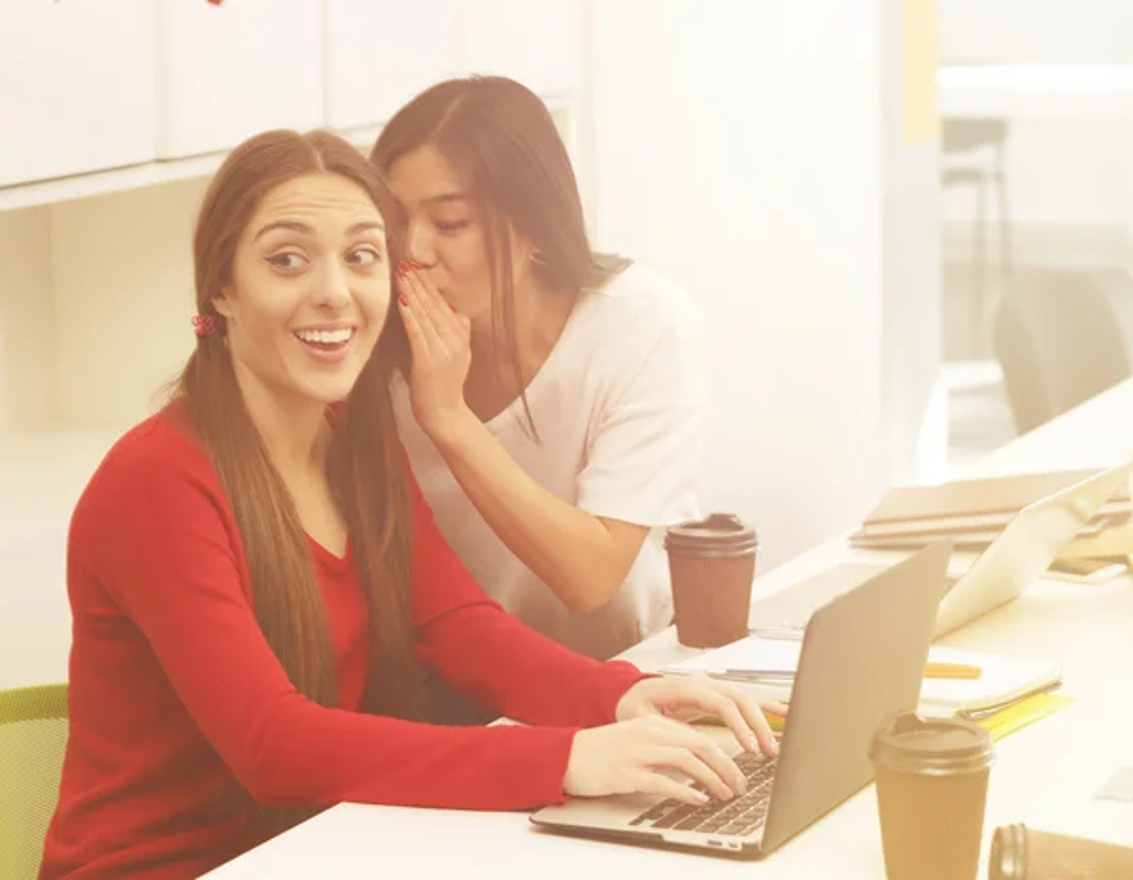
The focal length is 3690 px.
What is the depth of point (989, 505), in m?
3.420
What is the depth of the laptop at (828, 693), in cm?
266.1
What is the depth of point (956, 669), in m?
2.941
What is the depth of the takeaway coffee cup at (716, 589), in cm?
312.6
